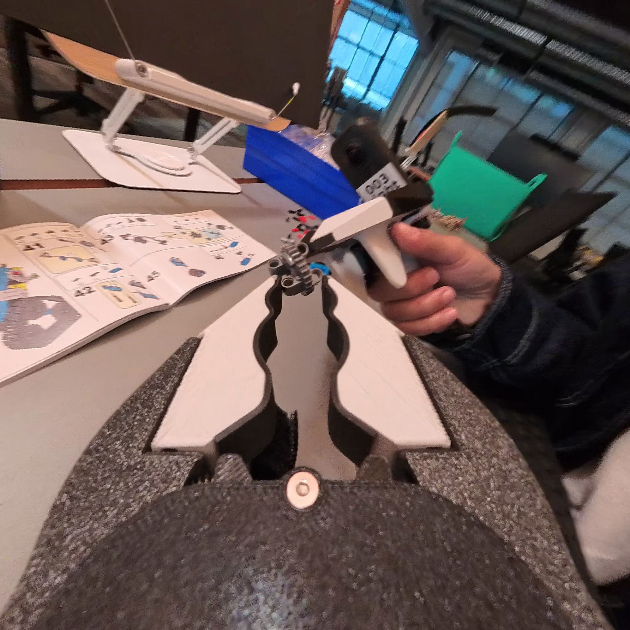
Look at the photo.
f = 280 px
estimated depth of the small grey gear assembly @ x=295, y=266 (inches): 5.6
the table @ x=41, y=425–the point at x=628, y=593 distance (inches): 15.6
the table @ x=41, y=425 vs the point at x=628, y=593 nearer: table @ x=41, y=425
